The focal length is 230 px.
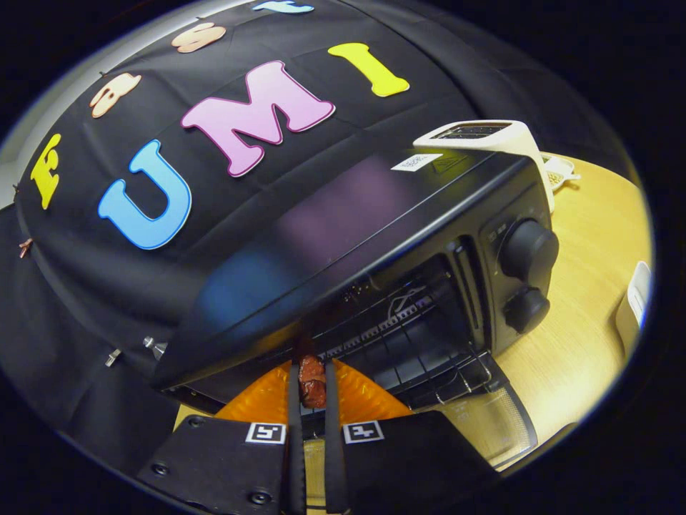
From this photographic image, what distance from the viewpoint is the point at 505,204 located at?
0.089 metres

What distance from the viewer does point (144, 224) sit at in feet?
1.628

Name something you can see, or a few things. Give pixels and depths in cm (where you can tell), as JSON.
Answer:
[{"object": "white toaster", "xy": [489, 136]}, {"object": "table", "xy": [567, 336]}, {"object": "toaster oven", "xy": [374, 265], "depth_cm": 8.3}]

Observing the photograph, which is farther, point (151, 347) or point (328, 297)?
point (151, 347)

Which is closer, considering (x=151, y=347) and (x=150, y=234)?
(x=151, y=347)

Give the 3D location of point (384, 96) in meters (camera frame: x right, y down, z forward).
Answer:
(0.147, -0.553, 0.537)

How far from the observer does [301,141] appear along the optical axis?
1.775 feet

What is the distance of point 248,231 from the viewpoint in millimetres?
594

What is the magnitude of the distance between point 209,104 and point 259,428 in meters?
0.748

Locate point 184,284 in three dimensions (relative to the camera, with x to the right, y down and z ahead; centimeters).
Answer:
(-47.3, 8.9, 58.1)

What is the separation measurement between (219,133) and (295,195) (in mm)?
298

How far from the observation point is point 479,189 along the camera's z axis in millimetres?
84

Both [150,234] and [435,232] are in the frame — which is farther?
[150,234]

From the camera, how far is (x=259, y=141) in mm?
517

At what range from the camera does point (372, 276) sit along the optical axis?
0.084m

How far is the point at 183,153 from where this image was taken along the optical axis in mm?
468

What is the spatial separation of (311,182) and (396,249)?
560 mm

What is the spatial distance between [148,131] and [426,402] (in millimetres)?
892
